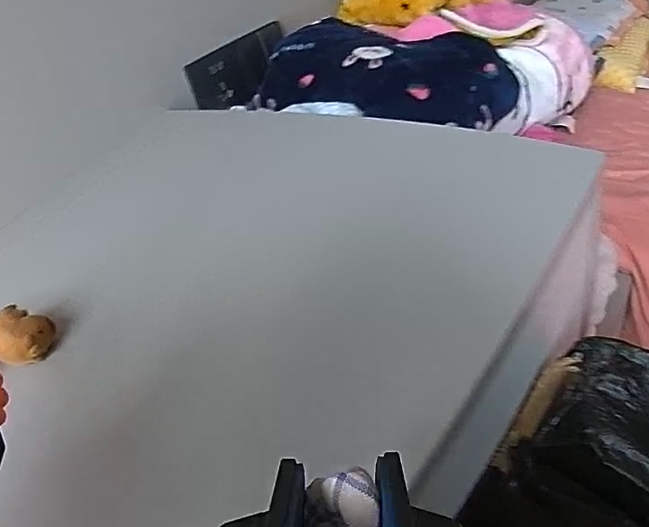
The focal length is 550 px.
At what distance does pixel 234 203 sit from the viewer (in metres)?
0.388

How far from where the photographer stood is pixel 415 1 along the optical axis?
2.301 feet

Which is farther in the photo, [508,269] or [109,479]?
[508,269]

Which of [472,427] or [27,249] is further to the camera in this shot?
[27,249]

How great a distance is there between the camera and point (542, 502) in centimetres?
32.9

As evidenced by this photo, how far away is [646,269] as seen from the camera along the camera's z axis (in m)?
0.655

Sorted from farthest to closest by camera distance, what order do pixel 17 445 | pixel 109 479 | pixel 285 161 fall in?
pixel 285 161 > pixel 17 445 > pixel 109 479

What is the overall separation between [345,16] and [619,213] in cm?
49.3

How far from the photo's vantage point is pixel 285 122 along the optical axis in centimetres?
48.9

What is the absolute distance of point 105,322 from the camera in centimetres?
31.8

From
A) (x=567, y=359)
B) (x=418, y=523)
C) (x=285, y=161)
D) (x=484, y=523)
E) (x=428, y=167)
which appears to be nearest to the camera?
(x=418, y=523)

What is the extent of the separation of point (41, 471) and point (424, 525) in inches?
8.92

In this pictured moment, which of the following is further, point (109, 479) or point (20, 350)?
point (20, 350)

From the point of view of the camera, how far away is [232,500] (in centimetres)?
20.2

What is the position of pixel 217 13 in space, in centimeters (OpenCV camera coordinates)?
(-13.6, -32.4, 64.6)

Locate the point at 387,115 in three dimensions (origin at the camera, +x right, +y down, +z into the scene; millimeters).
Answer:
(61, -149, 535)

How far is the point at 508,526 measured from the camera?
0.313 m

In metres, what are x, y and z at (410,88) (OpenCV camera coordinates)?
(0.085, -0.180, 0.535)

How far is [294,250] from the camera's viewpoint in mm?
323

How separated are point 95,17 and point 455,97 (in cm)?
39.3

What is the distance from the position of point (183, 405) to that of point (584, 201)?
9.96 inches

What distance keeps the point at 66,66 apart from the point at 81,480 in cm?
45.6

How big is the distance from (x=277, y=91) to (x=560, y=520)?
0.549 meters
